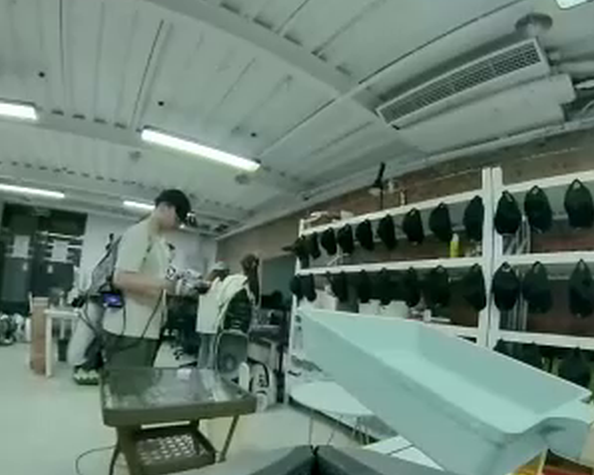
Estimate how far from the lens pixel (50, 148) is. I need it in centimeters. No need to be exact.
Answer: I'd estimate 379 cm.
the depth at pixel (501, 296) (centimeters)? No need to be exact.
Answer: I'd estimate 147 cm.
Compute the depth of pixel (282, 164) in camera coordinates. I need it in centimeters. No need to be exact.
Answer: Looks like 430 cm.
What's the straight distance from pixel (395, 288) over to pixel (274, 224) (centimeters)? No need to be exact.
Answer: About 326 cm apart.
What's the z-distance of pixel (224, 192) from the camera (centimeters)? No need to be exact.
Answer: The camera is 521 cm from pixel (224, 192).
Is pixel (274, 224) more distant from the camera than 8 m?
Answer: No.
